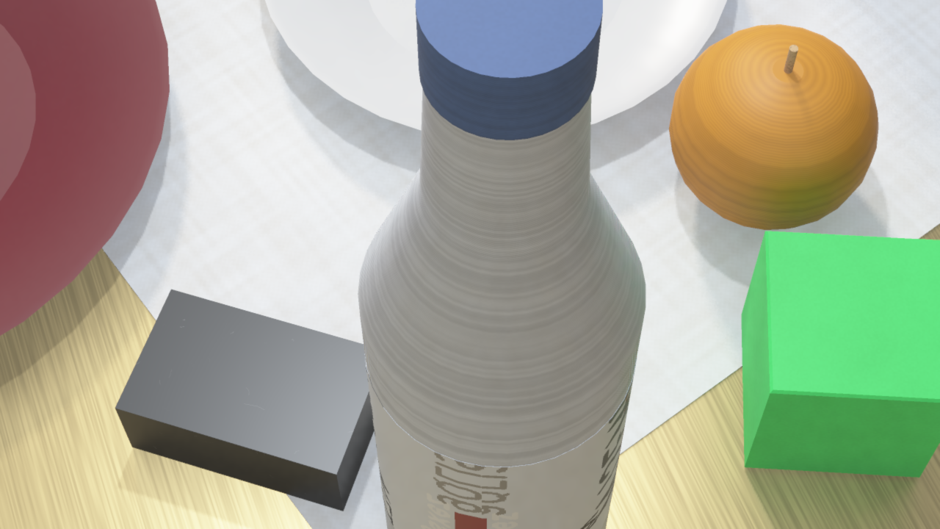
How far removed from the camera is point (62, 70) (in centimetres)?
53.6

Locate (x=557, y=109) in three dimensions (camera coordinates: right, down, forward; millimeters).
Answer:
(14, -25, 268)

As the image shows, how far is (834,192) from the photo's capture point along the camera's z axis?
481mm

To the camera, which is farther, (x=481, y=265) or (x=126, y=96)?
(x=126, y=96)

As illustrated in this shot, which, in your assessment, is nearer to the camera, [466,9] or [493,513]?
[466,9]

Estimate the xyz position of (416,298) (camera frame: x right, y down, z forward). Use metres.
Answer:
(-0.010, 0.007, 0.319)

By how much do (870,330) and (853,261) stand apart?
0.02 meters

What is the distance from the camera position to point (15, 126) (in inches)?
20.86

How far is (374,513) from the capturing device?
1.532 ft

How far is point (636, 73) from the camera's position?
52.6cm

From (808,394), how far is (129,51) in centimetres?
24.3

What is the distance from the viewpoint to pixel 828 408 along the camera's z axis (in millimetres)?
437

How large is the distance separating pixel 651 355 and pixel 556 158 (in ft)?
0.72

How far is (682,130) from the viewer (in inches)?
19.20

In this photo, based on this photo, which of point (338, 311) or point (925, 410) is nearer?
point (925, 410)

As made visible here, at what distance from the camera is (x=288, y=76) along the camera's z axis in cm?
54.5

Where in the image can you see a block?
[251, 400]

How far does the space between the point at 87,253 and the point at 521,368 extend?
21.0 cm
